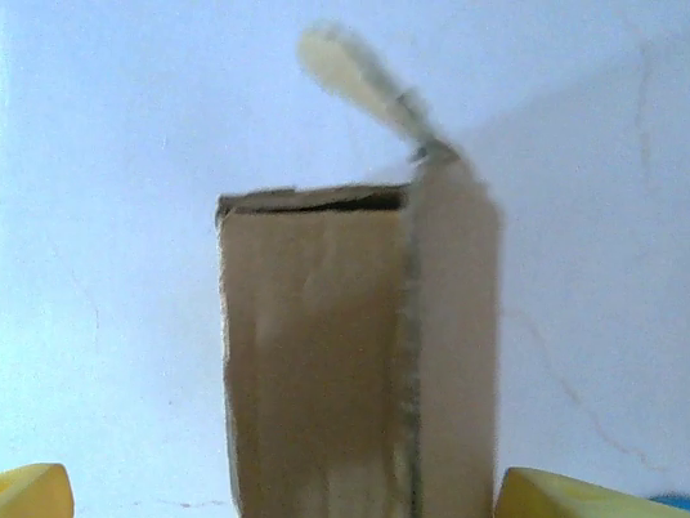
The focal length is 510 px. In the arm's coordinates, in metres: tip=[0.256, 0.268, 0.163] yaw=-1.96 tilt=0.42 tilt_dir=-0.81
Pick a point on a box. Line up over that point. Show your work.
Box: pixel (334, 412)
Going straight down, the gripper lands at: (286, 490)
Gap right in the image ≈ 0.008 m
Gap up in the image ≈ 0.015 m
Image right, in the arm's axes = (cos(yaw), sin(yaw)) = (cos(-1.96), sin(-1.96)) = (-0.379, -0.925)
Image up, in the arm's axes = (-sin(yaw), cos(yaw)) = (0.925, -0.379)
Move = gap right · image right + gap up · image up = 0.008 · (-0.379, -0.925) + 0.015 · (0.925, -0.379) = (0.011, -0.013) m
Goal = tip + move = (0.256, 0.268) + (0.011, -0.013) = (0.267, 0.255) m
Distance to move = √(0.011² + (-0.013)²) = 0.017 m
Lined up before moving (within 0.02 m)? 0.017 < 0.02, so yes
